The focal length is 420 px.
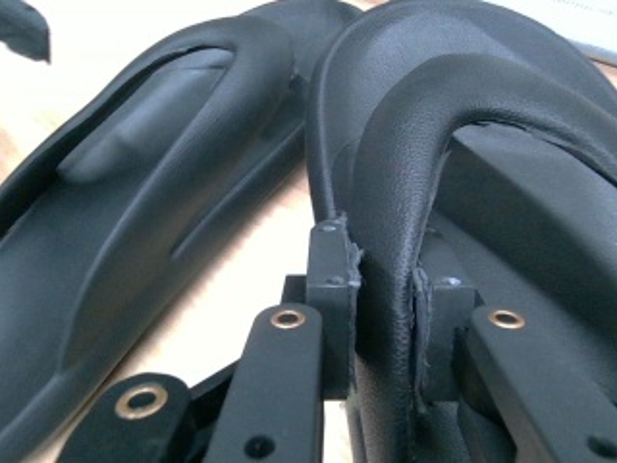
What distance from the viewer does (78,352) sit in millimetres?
164

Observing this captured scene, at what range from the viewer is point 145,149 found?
0.684 feet

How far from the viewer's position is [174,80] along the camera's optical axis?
0.222 meters

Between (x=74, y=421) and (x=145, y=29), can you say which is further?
(x=145, y=29)

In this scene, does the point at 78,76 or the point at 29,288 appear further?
the point at 78,76

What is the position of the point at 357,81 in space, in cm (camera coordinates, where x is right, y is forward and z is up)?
(2.0, 16.6, 6.0)

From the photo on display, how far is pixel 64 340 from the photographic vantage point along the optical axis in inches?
6.35

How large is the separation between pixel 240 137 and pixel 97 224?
7.9 cm

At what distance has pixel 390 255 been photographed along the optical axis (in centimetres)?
8.7

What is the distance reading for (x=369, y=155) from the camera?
105 mm

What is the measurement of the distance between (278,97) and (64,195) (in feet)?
0.375

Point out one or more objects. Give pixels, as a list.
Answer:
- black rubber flip-flop sandal [548, 193]

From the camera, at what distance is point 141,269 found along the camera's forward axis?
6.56 inches

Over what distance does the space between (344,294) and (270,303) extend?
0.108 m

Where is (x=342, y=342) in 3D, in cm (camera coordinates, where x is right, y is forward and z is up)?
(0.6, 7.8, -2.1)

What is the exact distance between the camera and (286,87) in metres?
0.179

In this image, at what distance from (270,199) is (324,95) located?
61mm

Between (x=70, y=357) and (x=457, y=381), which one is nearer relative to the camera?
(x=457, y=381)
